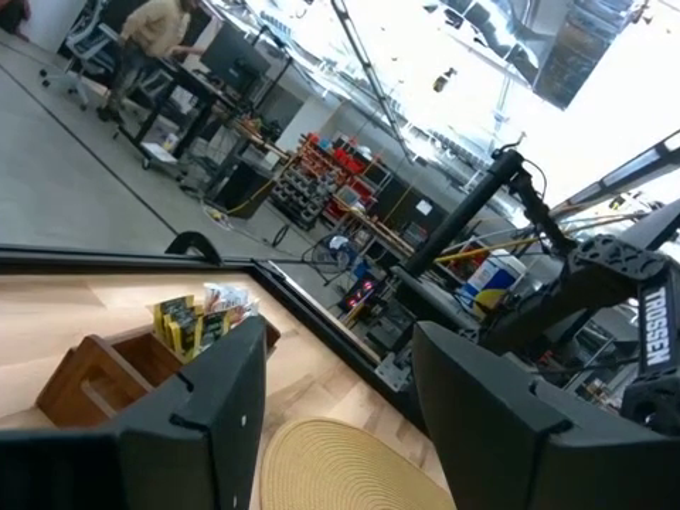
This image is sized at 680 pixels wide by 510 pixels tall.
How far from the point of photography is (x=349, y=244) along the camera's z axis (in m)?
4.336

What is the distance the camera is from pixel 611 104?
3.746 meters

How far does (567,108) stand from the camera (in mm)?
3973

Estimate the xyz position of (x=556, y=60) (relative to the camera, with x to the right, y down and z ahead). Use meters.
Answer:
(1.622, -1.472, 3.592)

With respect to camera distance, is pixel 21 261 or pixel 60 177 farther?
pixel 60 177

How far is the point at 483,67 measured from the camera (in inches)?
167.31

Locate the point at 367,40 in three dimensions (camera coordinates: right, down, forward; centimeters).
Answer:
(26.6, -215.5, 464.4)

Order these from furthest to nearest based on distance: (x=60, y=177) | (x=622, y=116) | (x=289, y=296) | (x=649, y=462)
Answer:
1. (x=622, y=116)
2. (x=60, y=177)
3. (x=289, y=296)
4. (x=649, y=462)

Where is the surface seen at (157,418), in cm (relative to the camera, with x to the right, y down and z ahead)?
(-2.4, 2.2, 5.9)

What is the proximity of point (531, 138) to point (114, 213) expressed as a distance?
3.826 metres

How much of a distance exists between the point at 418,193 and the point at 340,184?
789 millimetres

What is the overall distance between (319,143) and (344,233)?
98.2 cm

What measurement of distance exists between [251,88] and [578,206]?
322.3 centimetres

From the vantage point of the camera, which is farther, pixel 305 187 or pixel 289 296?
pixel 305 187

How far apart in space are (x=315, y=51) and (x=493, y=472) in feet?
16.896

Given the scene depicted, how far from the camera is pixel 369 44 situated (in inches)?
183.27

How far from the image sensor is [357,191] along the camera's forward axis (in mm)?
4706

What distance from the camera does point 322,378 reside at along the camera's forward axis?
2.234ft

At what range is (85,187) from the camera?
8.712ft

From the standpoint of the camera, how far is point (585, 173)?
4.439 m

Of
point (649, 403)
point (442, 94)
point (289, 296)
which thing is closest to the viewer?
point (649, 403)

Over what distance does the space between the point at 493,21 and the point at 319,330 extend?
12.052 feet

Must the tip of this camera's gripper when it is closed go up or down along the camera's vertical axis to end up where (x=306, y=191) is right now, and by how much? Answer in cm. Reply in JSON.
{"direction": "up", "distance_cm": 65.1}

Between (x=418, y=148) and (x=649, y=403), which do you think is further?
(x=418, y=148)

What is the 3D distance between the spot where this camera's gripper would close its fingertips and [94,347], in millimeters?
258

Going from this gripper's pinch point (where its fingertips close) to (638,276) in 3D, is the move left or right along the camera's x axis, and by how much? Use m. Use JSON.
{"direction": "right", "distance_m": 0.313}

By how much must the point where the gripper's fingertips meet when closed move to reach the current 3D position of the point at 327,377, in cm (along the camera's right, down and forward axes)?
(-2.1, 16.6, 58.7)
